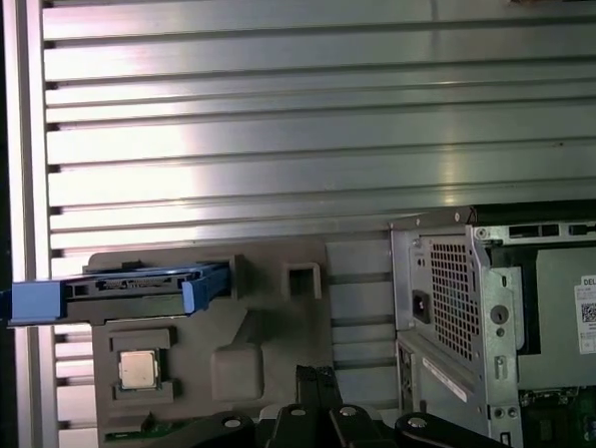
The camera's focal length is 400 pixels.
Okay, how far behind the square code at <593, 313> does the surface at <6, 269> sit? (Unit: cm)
94.8
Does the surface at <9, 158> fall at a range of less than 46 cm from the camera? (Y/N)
Y
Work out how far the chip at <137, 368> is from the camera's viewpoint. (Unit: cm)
34.4
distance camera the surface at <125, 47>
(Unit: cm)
37.4
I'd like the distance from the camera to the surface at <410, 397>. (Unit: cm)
32.6
